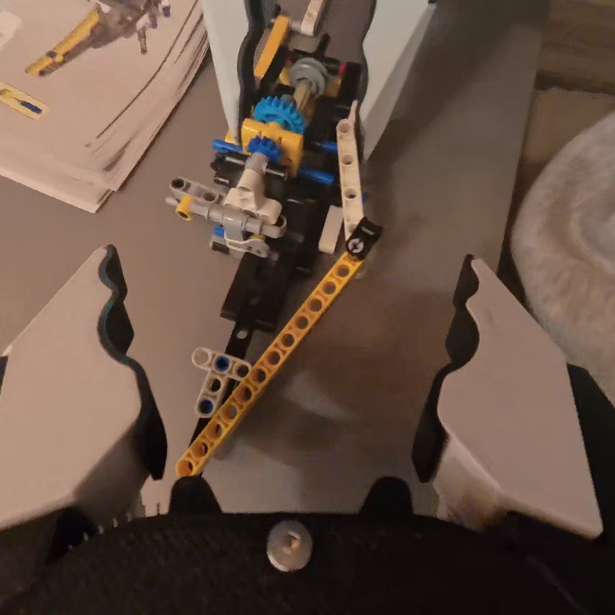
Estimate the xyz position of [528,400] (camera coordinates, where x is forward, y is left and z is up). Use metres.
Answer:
(0.078, -0.043, -0.018)

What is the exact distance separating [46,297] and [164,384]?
0.249ft

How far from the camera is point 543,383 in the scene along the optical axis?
3.20 inches

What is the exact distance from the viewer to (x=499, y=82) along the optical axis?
22.6 centimetres

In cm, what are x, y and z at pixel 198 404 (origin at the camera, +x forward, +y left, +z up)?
(14.3, 4.1, -3.4)

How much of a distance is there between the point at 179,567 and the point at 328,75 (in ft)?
0.638

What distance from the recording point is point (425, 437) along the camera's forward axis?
0.263 ft

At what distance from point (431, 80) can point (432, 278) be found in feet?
0.421

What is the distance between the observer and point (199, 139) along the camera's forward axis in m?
0.213

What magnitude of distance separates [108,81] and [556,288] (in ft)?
0.882

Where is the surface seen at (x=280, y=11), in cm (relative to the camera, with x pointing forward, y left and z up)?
(24.3, 1.9, 19.8)

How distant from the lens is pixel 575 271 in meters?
0.175

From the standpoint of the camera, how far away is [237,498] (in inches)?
6.43

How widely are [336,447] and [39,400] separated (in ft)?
0.400

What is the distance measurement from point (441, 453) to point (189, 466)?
0.337ft

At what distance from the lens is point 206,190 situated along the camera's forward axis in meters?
0.164

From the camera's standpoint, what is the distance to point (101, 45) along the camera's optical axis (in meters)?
0.224

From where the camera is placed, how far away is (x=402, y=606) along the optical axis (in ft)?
0.157
